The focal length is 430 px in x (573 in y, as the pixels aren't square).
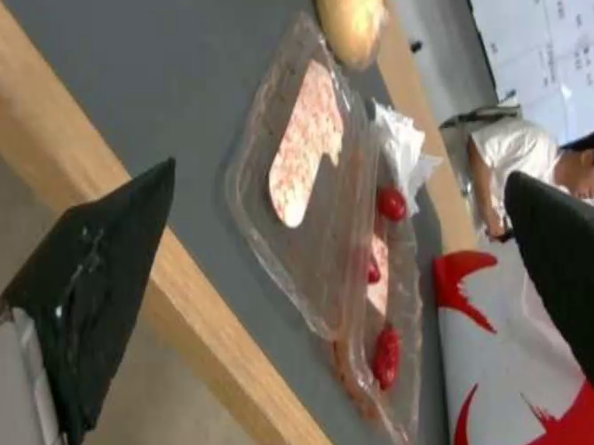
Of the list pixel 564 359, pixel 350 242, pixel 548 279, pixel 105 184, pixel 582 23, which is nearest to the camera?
pixel 548 279

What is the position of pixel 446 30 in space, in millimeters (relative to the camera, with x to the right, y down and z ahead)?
(1109, -1068, 3104)

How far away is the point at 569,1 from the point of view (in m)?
2.641

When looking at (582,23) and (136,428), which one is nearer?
(136,428)

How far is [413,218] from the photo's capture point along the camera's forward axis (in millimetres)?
557

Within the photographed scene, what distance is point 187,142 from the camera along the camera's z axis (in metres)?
0.223

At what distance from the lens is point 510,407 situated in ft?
1.417

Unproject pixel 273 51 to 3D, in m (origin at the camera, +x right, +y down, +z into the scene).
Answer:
(-0.017, -0.097, 0.321)

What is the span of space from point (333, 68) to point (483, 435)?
1.037 ft

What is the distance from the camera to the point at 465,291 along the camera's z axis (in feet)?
1.751

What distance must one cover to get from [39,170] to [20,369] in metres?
0.117

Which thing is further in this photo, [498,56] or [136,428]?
[498,56]

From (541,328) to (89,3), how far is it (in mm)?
447

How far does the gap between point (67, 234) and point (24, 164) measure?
3.82 inches

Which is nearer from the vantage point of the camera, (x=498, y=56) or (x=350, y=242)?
(x=350, y=242)

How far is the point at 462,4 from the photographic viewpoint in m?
2.973

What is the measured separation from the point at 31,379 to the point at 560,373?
45.1cm

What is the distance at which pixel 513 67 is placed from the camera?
301.1 centimetres

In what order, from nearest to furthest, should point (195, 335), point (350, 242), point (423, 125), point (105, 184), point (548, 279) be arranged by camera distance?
point (548, 279)
point (105, 184)
point (195, 335)
point (350, 242)
point (423, 125)

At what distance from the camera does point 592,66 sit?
2.795 metres

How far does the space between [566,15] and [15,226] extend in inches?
122.79

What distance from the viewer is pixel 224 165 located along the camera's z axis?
246 mm

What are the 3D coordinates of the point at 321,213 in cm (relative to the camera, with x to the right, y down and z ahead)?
(1.9, -0.6, 32.1)
